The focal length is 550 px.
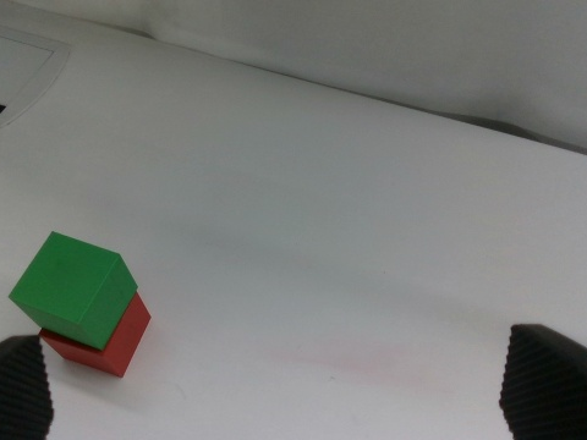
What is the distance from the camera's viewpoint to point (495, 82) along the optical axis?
0.517 metres

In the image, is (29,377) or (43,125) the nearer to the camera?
(29,377)

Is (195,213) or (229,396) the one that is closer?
(229,396)

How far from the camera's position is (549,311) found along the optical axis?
0.440 metres

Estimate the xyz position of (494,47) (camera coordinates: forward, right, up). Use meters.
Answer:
(0.488, 0.171, 0.148)

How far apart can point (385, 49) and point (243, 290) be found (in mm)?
261

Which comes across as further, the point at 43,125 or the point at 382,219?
the point at 43,125

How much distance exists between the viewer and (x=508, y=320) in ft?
1.428

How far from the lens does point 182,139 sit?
1.726ft

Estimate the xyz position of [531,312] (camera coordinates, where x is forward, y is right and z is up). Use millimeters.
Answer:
(439, 182, -71)

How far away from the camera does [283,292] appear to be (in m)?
0.443

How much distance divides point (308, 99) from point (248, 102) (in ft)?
0.197

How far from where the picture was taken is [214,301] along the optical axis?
17.24 inches

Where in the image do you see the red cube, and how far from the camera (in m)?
(126, 341), 0.392 m

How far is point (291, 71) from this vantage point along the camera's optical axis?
0.578 m

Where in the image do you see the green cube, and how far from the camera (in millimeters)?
(72, 290), 325 millimeters

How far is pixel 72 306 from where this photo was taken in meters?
0.320

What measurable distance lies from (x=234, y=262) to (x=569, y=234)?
0.915ft

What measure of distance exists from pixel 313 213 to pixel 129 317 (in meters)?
0.183
